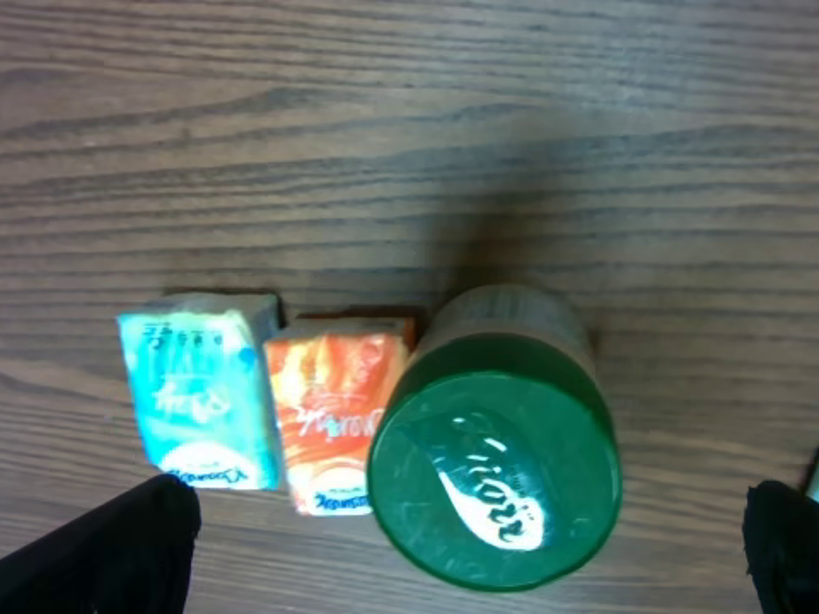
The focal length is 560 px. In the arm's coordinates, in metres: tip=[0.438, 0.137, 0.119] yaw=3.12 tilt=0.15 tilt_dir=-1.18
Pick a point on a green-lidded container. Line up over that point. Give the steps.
Green-lidded container: at (495, 485)
Spot straight below the gripper: (490, 409)
Error right in the image ≈ 0.001 m
Error up in the image ≈ -0.019 m
Image right, in the arm's axes = (cos(yaw), sin(yaw)) = (cos(3.12), sin(3.12)) = (-1.000, 0.022)
Image up, in the arm's axes = (-sin(yaw), cos(yaw)) = (-0.022, -1.000)
Move = error right · image right + error up · image up = 0.001 · (-1.000, 0.022) + (-0.019) · (-0.022, -1.000) = (-0.001, 0.019) m
Target = tip + move = (0.438, 0.137) + (-0.001, 0.019) = (0.437, 0.156) m
Distance to move = √((-0.001)² + 0.019²) = 0.019 m
Lined up before the move (within 0.02 m)? 0.019 < 0.02, so yes
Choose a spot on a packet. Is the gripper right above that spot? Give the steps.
Packet: at (197, 333)
Spot straight below the gripper: (490, 409)
Error right in the image ≈ -0.107 m
Error up in the image ≈ -0.006 m (measured parallel to the ground, though from here the point appears above the landing spot)
Image right, in the arm's axes = (cos(yaw), sin(yaw)) = (cos(3.12), sin(3.12)) = (-1.000, 0.022)
Image up, in the arm's axes = (-sin(yaw), cos(yaw)) = (-0.022, -1.000)
Move = error right · image right + error up · image up = -0.107 · (-1.000, 0.022) + (-0.006) · (-0.022, -1.000) = (0.107, 0.004) m
Target = tip + move = (0.438, 0.137) + (0.107, 0.004) = (0.545, 0.141) m
Distance to move = √(0.107² + 0.004²) = 0.107 m
Lined up (within 0.02 m)? 0.107 ≥ 0.02, so no
